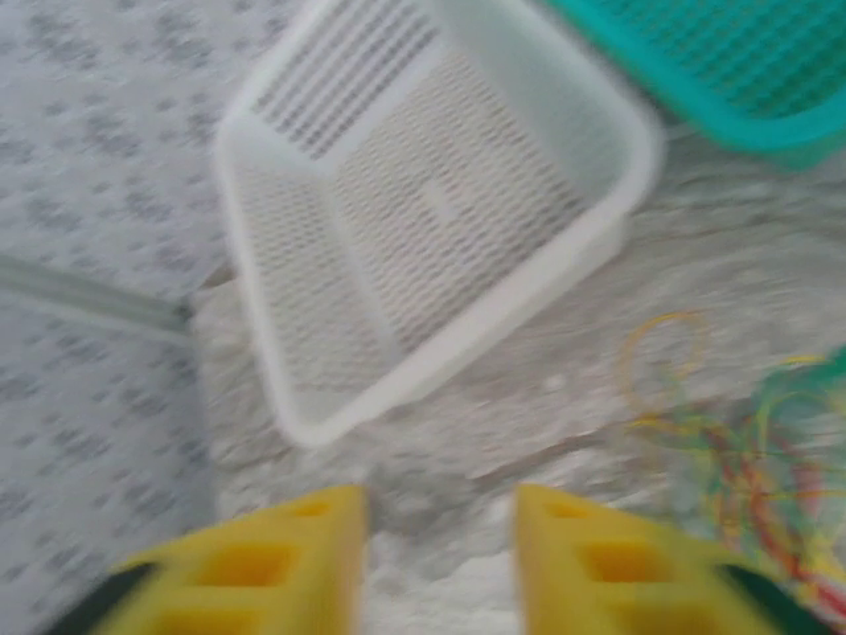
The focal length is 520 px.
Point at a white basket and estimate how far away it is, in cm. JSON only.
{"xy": [432, 162], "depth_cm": 44.4}
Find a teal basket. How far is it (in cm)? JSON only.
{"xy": [750, 69], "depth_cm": 30.8}
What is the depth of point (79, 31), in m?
0.402
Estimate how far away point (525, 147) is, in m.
0.388
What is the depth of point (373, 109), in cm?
49.7
